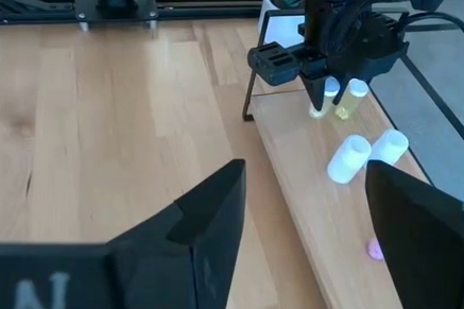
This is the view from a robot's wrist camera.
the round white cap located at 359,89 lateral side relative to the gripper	right
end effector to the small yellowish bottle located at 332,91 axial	12.2in
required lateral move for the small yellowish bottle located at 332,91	right
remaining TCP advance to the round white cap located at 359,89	13.3in
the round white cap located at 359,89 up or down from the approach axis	down
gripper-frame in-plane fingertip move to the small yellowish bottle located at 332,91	right by 2.5in, down by 2.4in
